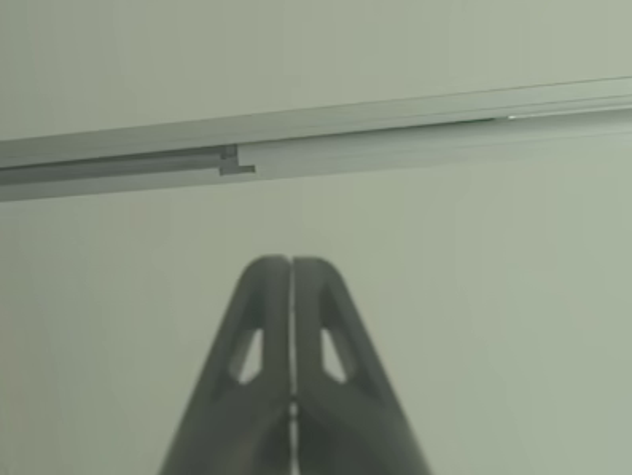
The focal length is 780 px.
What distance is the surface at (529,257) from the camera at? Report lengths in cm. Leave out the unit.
74
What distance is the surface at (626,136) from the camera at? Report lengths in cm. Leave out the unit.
64
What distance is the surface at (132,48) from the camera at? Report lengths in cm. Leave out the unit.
61
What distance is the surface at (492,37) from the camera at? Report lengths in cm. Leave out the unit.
61
